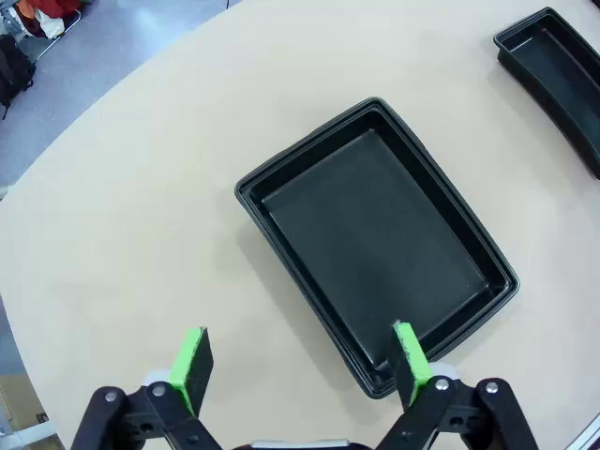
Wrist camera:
Of the spot at pixel <444, 266> and the spot at pixel <166, 61>, nearest the camera position is the spot at pixel <444, 266>.
From where the picture was taken, the spot at pixel <411, 118> is about 0.276 metres away.
The spot at pixel <363, 341> sits 0.246 metres from the camera.
The photo places the spot at pixel <221, 236> at a depth of 0.277 metres.
The spot at pixel <575, 134> has a depth from the camera of 0.234 metres.
The depth of the spot at pixel <59, 427> is 0.263 metres.
